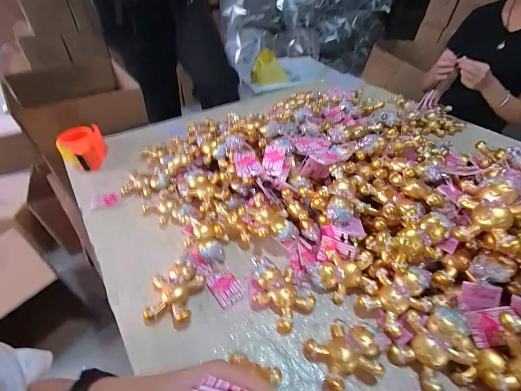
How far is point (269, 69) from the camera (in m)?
1.19
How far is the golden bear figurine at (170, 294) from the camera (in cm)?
42.3
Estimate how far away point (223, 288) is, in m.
0.43
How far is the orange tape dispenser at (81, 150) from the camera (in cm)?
67.2
